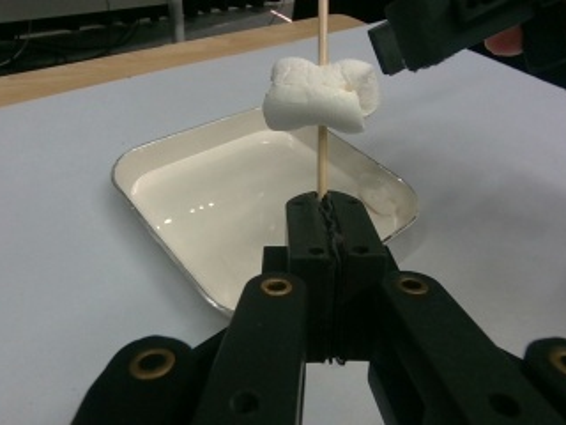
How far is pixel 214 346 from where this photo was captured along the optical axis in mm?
68

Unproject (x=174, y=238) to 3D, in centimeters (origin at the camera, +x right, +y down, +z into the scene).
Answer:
(-6.2, 1.5, 22.1)

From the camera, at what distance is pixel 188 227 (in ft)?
0.75

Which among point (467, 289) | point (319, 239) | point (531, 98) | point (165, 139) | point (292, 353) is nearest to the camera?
point (292, 353)

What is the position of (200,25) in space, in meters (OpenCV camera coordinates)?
(-0.443, -1.006, 2.064)

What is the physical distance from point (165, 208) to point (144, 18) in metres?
2.09

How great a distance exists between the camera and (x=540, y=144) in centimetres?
34.2

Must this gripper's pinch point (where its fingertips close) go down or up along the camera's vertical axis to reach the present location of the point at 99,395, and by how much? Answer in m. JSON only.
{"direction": "down", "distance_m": 0.017}

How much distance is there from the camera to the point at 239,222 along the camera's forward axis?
0.23 m

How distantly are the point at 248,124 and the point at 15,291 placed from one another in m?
0.19

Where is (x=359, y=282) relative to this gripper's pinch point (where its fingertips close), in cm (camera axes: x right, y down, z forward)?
(0.6, 0.7, -3.5)

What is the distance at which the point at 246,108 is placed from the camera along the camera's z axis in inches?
13.18

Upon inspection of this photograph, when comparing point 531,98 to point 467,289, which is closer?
point 467,289

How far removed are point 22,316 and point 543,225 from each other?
0.32 metres

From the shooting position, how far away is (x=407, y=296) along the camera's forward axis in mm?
70

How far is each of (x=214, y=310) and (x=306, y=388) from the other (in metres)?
0.06

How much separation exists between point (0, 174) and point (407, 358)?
0.28 metres

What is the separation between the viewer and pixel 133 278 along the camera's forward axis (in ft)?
0.66

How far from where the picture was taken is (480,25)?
0.13m

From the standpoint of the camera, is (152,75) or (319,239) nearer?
(319,239)

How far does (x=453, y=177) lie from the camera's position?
293 millimetres

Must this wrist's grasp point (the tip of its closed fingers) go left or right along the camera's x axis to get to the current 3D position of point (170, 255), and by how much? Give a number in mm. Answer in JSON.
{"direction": "left", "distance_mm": 66}

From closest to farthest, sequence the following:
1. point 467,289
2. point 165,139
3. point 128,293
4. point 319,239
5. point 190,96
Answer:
1. point 319,239
2. point 128,293
3. point 467,289
4. point 165,139
5. point 190,96

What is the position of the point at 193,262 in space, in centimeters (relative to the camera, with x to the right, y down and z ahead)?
(-4.9, 2.7, 20.9)

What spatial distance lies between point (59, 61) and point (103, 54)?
0.18 metres

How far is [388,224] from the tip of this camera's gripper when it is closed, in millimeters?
144
